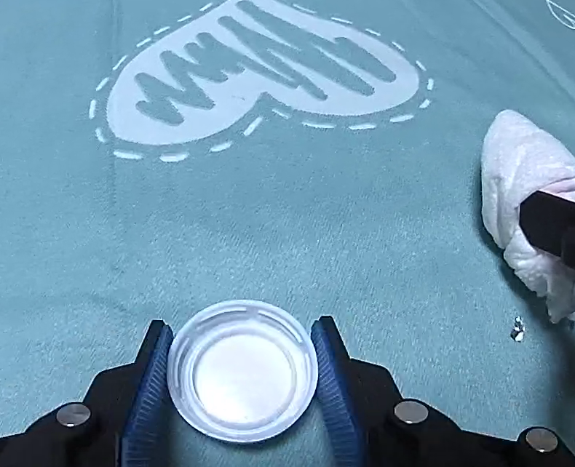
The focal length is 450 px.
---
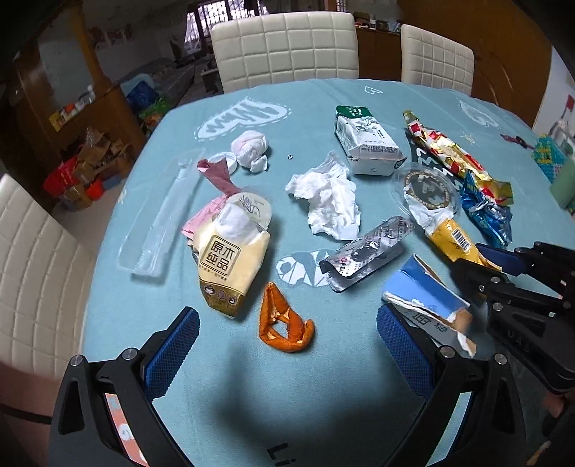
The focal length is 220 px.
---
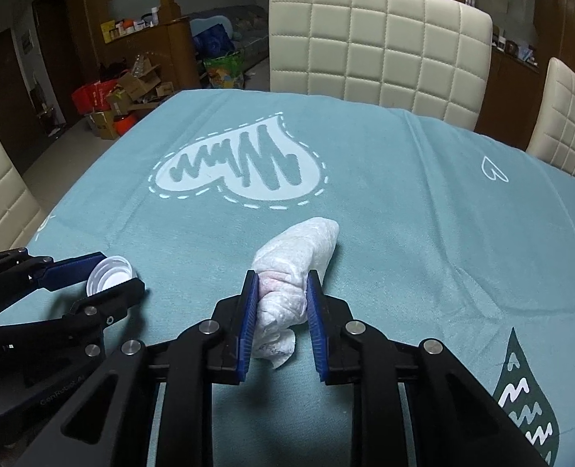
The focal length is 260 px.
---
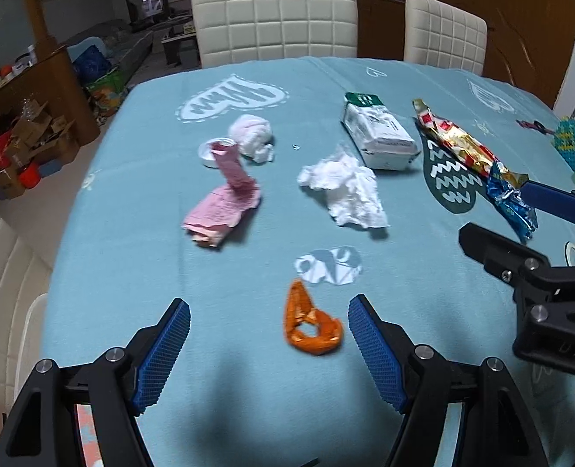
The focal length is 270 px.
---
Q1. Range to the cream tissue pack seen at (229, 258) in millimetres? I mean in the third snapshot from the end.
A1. about 151 mm

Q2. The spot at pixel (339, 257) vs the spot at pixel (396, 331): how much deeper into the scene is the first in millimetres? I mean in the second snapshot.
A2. about 57 mm

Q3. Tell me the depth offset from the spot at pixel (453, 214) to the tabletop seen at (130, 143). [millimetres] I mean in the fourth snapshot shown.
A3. about 69 mm

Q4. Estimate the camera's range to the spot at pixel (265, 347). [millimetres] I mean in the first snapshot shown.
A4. about 124 mm

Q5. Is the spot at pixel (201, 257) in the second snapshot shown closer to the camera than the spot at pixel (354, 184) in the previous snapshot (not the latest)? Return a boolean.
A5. true

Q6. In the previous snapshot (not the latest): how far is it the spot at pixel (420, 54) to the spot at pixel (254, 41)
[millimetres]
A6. about 3078 mm

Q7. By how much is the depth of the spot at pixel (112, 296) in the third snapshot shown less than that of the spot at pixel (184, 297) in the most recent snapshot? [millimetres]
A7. 67 mm

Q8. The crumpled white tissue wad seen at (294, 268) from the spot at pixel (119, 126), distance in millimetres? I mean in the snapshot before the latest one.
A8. about 2327 mm

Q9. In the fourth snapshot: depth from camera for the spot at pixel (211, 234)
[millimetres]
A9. about 196 mm

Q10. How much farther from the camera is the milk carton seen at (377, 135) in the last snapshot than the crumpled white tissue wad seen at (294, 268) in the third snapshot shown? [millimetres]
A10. 112 mm

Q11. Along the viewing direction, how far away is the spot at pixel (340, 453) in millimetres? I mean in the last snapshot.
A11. about 120 mm

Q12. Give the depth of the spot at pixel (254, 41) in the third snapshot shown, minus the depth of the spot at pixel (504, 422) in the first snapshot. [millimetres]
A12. 2370 mm

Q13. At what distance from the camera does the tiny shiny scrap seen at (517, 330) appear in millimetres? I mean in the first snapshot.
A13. about 137 mm

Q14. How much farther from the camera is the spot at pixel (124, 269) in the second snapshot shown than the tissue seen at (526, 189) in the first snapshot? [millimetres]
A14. 59 mm

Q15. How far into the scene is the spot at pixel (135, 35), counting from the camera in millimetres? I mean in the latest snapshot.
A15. about 3001 mm

